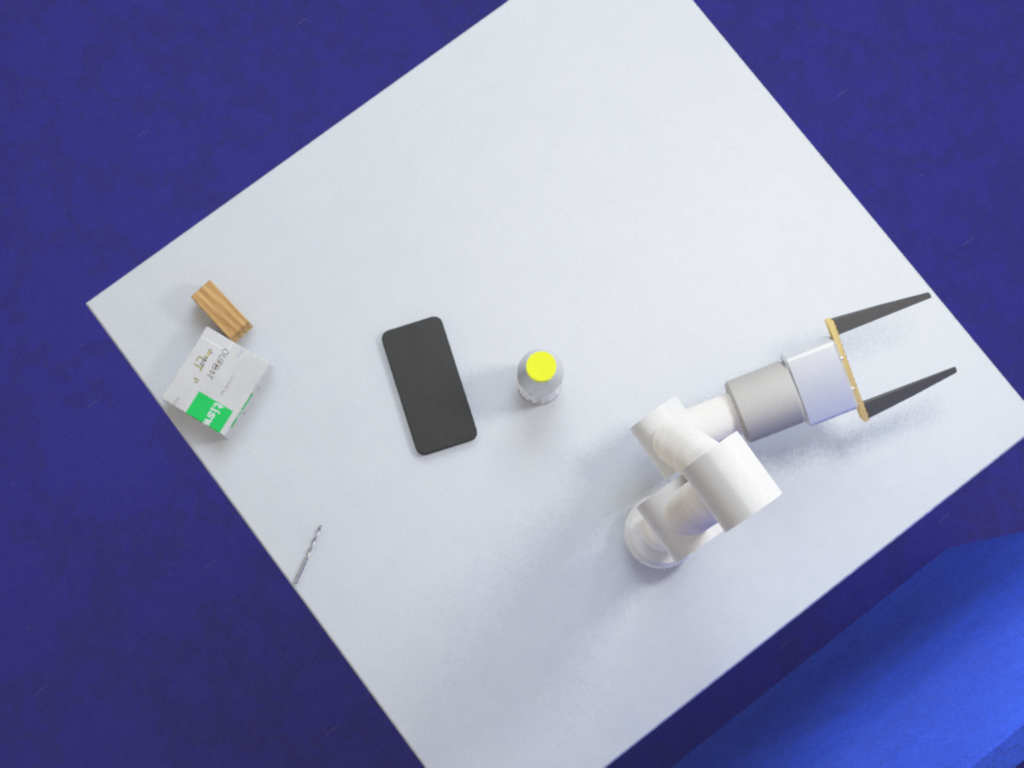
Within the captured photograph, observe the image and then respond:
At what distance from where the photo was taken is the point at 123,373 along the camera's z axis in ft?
7.549

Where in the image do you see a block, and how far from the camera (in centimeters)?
[222,311], 161.4 centimeters

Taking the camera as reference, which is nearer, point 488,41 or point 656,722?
point 656,722

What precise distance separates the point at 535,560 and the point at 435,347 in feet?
0.823

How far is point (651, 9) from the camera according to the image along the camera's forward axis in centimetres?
170.3

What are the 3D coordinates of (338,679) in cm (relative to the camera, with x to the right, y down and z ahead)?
(-25.4, 43.3, 222.6)

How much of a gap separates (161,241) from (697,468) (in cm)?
131.4

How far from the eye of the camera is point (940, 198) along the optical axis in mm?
2352

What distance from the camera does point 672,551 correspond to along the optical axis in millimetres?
1395

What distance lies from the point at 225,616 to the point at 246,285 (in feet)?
2.479

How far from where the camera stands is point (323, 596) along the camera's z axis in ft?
5.226

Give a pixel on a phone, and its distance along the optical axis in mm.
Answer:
(429,385), 1622 mm

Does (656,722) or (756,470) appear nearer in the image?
(756,470)

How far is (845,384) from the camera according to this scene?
4.970 ft

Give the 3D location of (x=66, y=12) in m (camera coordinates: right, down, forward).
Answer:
(-0.703, -0.586, 2.397)

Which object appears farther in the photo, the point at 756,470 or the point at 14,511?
the point at 14,511

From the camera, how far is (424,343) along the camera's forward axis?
5.348 ft

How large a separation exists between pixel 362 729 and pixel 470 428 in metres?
0.773

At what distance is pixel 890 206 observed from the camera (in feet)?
7.707
